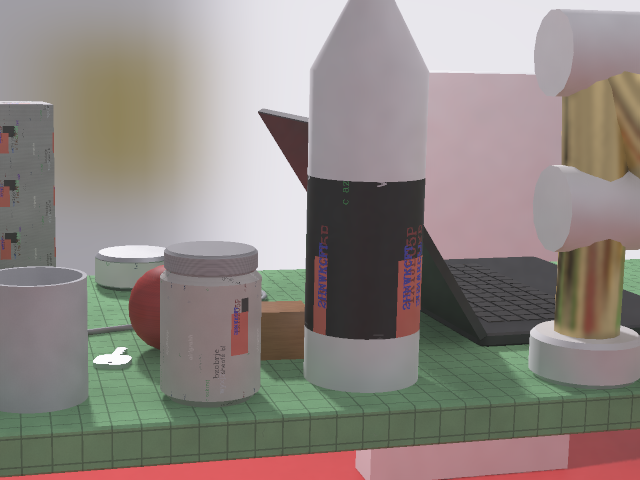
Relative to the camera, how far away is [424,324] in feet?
3.355

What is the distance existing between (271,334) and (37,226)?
34.4cm

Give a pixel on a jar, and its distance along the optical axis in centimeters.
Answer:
(210,323), 75.2 centimeters

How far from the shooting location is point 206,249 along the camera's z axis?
2.537ft

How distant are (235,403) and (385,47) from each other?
10.66 inches

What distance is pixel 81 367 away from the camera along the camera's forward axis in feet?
2.518

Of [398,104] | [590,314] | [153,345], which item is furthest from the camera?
[153,345]

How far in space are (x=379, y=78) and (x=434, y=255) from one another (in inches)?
7.82

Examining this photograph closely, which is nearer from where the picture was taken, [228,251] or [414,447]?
[228,251]

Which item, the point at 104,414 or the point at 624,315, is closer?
the point at 104,414

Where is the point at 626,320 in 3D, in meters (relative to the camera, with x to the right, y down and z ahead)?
(0.278, 0.073, 1.004)

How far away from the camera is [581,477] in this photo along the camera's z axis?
3.134m

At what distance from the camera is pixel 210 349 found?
0.755 m

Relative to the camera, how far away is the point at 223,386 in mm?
761

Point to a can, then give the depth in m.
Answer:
(125, 265), 1.126 m

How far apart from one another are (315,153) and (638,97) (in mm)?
242

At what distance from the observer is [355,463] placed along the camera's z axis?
3203mm

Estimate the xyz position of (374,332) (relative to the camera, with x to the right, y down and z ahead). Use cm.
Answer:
(4.0, 6.7, 80.2)

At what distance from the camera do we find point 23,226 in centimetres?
110.7
